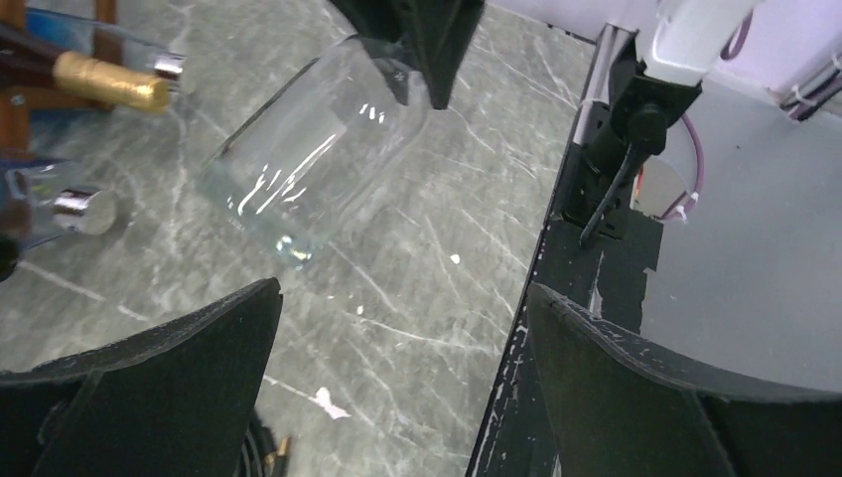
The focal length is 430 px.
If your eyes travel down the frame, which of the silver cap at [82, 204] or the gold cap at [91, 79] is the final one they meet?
the silver cap

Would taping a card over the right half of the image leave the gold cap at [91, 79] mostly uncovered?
yes

